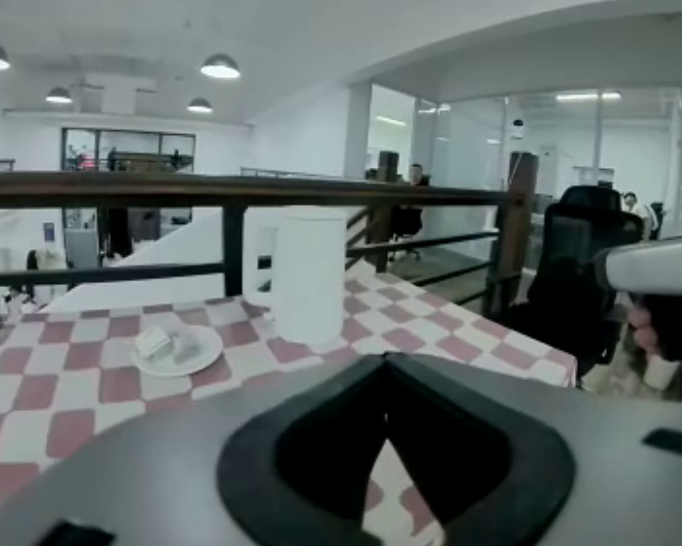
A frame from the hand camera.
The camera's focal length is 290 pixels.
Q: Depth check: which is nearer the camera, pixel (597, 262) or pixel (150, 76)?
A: Pixel (597, 262)
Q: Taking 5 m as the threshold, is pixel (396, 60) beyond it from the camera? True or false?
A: False
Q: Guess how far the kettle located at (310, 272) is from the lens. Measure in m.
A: 0.53 m
